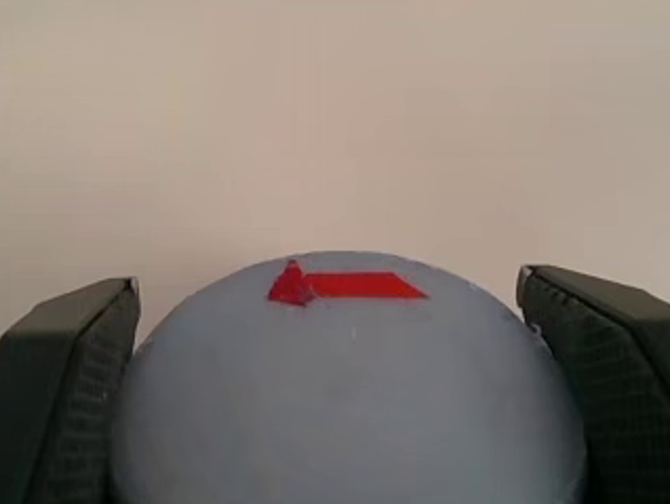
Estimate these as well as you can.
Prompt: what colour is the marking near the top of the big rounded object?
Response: red

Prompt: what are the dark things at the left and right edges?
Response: gripper fingers

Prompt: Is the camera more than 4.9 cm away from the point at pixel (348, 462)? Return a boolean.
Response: true

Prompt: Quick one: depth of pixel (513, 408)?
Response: 8.0 cm

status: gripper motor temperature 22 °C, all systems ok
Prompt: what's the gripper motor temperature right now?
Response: the gripper motor is at 22 °c.

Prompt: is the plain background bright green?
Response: no, it's pale beige

